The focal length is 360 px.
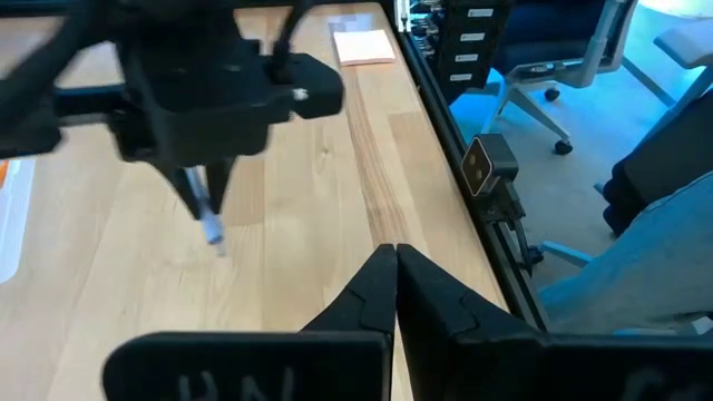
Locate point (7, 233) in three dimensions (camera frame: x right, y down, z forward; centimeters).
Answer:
(-31.1, 2.6, 31.5)

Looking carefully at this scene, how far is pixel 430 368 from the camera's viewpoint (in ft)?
0.23

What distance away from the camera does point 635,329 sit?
623mm

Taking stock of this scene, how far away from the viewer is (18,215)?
32.6cm

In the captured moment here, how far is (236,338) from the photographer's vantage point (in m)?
0.04

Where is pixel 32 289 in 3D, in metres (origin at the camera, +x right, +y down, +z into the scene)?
(-0.260, 0.068, 0.284)

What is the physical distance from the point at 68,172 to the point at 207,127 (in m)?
0.32

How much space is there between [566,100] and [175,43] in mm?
2075

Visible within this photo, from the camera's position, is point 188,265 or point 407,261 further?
point 188,265

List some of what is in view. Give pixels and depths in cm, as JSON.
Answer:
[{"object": "pen", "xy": [208, 212], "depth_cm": 24.5}]

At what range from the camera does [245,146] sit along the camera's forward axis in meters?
0.16

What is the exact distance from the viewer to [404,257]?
0.311ft

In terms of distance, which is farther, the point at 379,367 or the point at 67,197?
the point at 67,197

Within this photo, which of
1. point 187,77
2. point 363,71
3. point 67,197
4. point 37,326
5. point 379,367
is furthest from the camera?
point 363,71

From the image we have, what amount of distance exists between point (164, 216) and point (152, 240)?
0.085ft

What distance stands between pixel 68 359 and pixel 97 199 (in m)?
0.15

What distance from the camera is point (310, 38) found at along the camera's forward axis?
0.54 meters

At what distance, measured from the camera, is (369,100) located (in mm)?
447
